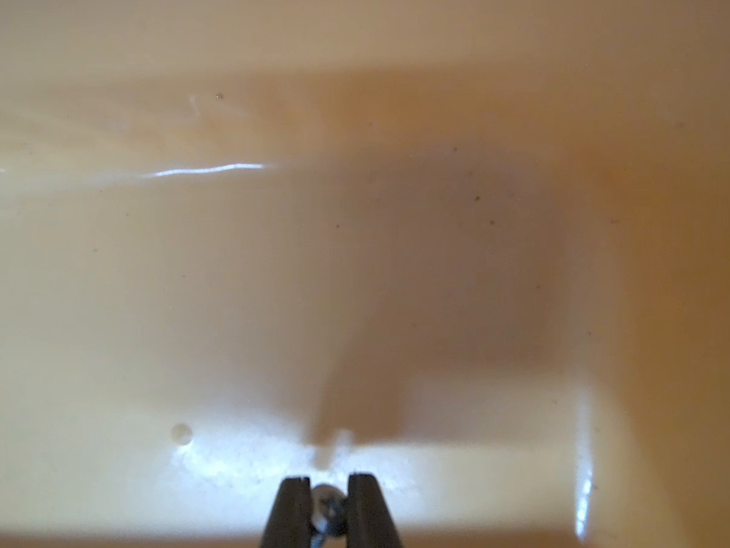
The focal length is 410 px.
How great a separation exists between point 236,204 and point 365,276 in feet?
0.115

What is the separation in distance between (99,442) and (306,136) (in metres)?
0.096

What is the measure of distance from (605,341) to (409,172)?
60 mm

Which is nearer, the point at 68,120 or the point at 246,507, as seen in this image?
the point at 68,120

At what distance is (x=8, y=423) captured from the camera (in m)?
0.104

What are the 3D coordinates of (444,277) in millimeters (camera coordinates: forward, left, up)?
(102, -19, -1)

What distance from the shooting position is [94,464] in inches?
4.23

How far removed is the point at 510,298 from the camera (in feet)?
0.339

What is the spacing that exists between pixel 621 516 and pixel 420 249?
8.0cm

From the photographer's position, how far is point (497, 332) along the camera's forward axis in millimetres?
105

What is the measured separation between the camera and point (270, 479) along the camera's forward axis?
0.110 meters

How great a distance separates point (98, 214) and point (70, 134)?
0.70 inches

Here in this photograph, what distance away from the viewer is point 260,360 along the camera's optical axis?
104mm

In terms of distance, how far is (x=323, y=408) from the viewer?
10.7 cm

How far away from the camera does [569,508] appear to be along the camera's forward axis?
0.114m

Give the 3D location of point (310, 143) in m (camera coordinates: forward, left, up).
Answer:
(0.093, 0.013, 0.028)

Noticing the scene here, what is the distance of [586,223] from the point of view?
0.100 m

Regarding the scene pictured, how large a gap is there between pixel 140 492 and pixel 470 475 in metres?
0.091

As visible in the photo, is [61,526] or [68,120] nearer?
[68,120]

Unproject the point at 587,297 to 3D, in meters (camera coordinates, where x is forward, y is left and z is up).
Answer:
(0.103, -0.052, -0.005)
